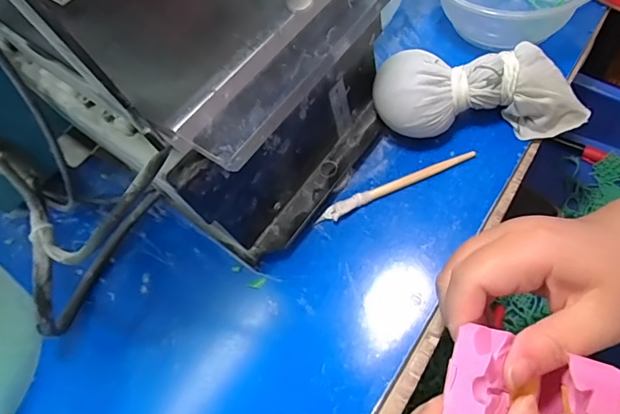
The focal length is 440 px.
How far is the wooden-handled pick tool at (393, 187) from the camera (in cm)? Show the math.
Edge pixels: (317, 222), (471, 152)
True span parallel to the image plane ≈ 11.7 cm
Span in the image = √((471 - 317)² + (222 - 152)²) = 169 px
Distance from the camera = focal length · true span / span in the image = 440 · 11.7 / 169 = 30.5 cm
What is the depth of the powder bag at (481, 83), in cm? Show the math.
Edge pixels: (374, 105), (573, 91)
True span parallel to the image plane ≈ 13.9 cm
Span in the image = √((573 - 374)² + (105 - 91)²) = 199 px
Distance from the camera = focal length · true span / span in the image = 440 · 13.9 / 199 = 30.7 cm
